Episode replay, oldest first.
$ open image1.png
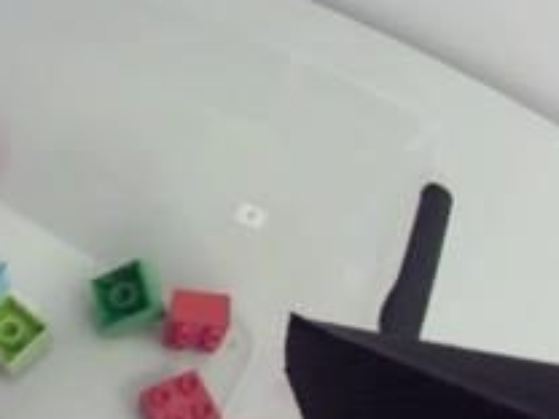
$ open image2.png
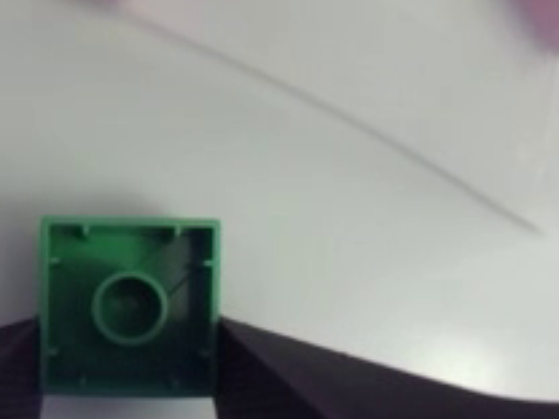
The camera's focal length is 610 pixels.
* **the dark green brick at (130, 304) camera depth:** 4 inches
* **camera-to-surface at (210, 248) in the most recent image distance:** 4 inches
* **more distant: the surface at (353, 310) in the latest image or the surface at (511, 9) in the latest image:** The surface at (511, 9) in the latest image
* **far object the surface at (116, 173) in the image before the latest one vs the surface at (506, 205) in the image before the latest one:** The surface at (506, 205) in the image before the latest one
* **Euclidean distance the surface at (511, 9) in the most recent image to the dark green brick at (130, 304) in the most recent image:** 5 inches
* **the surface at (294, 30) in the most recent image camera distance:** 6 inches
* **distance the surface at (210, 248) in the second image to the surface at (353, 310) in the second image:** 2 inches
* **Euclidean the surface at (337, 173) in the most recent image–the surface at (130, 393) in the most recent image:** 3 inches
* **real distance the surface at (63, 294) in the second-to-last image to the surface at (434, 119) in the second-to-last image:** 13 inches
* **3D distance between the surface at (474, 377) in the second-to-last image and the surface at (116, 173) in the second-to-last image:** 10 inches
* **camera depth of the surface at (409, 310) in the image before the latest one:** 7 inches
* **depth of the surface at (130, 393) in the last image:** 4 inches
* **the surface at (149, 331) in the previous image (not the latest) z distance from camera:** 13 inches
